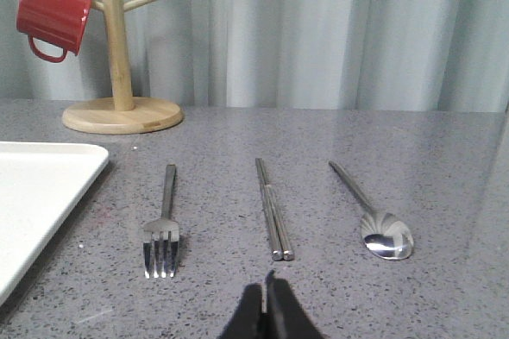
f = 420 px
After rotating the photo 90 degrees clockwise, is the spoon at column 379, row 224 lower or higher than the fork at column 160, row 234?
lower

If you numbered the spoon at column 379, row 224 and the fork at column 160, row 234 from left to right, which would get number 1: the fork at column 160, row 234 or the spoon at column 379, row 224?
the fork

